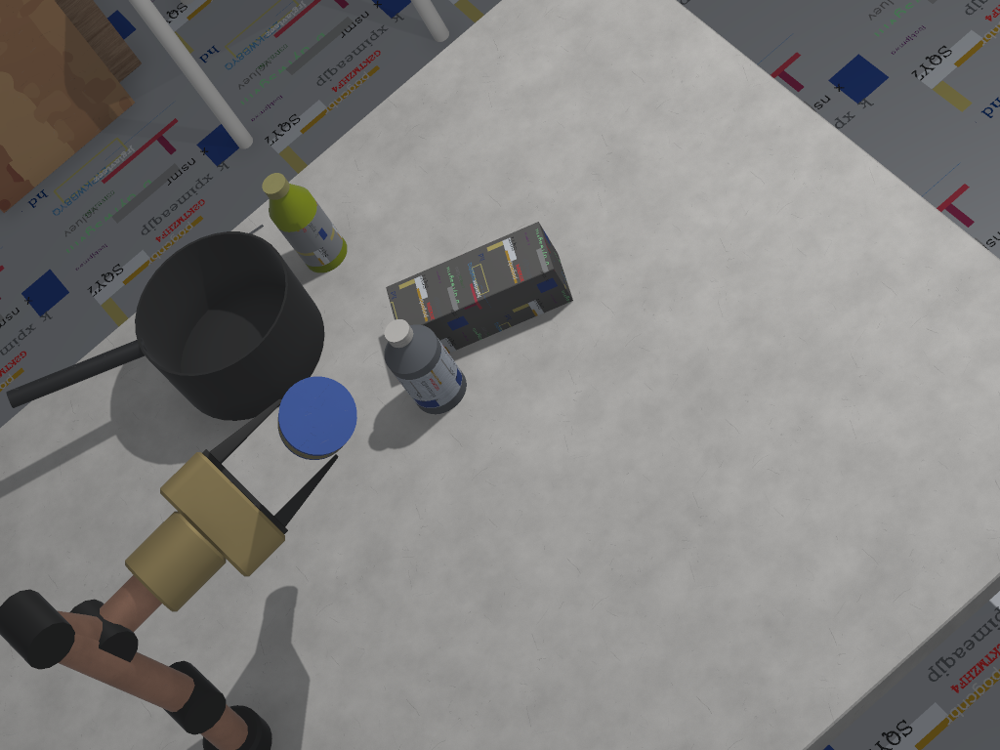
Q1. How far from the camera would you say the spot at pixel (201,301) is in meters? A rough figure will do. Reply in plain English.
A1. That's 3.1 m.

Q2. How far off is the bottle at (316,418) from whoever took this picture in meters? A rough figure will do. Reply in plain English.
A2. 2.4 m, roughly.

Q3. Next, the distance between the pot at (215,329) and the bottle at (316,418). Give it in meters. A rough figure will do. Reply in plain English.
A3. Just about 0.7 m.

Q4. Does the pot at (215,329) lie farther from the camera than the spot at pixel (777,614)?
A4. yes

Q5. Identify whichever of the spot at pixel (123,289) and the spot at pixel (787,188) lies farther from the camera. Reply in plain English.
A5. It would be the spot at pixel (123,289).

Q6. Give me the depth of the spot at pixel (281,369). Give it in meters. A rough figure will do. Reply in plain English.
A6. Close to 2.9 m.

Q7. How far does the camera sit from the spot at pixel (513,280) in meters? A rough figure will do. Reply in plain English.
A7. Around 2.9 m.

